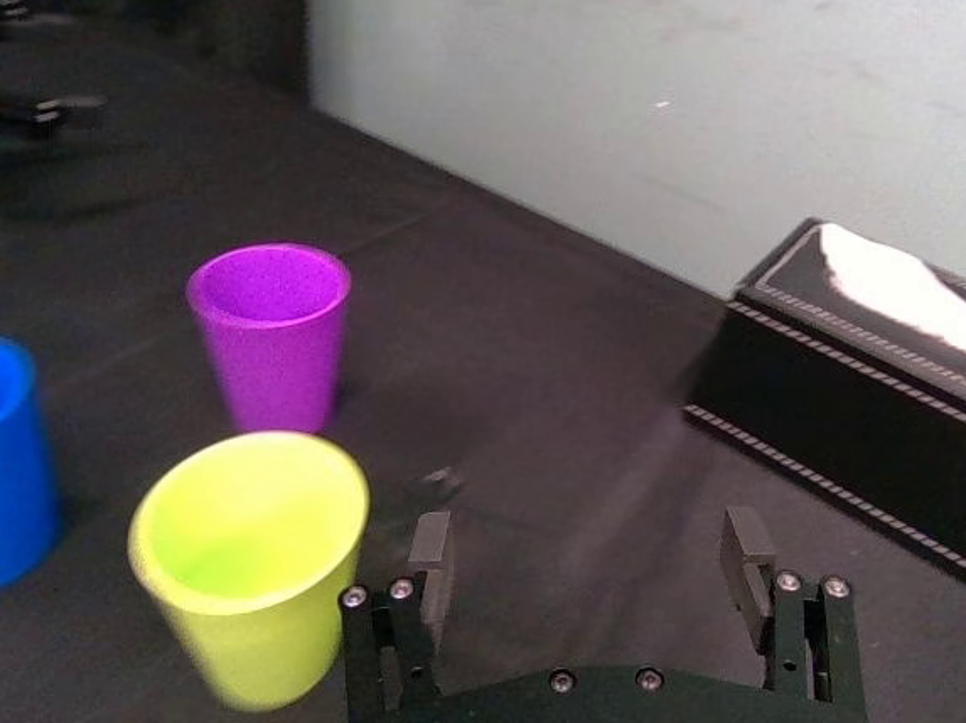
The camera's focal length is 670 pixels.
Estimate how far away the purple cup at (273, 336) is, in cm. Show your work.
Real span ≈ 5.8 cm
Opposite edges: (205, 335), (343, 339)
Apparent span = sqrt((343 - 205)^2 + (339 - 335)^2) = 138 px
Distance = focal length * real span / apparent span = 670 * 5.8 / 138 = 28.2 cm
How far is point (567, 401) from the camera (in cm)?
38.6
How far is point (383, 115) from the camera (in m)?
1.009
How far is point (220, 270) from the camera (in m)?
0.302
